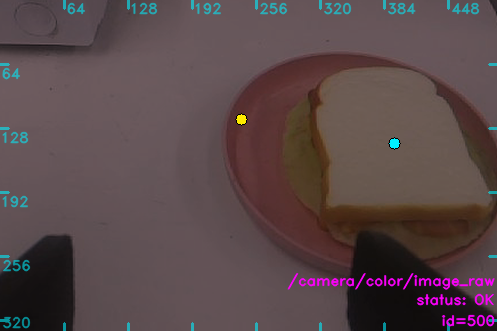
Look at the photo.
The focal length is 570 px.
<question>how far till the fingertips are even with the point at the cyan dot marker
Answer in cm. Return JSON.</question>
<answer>{"answer_cm": 27.1}</answer>
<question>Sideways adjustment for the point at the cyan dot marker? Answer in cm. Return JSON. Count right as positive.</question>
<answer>{"right_cm": 13.6}</answer>
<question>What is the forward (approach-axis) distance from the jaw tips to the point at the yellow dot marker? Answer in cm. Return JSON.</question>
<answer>{"answer_cm": 33.3}</answer>
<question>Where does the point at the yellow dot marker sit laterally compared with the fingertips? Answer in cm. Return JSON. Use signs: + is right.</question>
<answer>{"right_cm": 3.1}</answer>
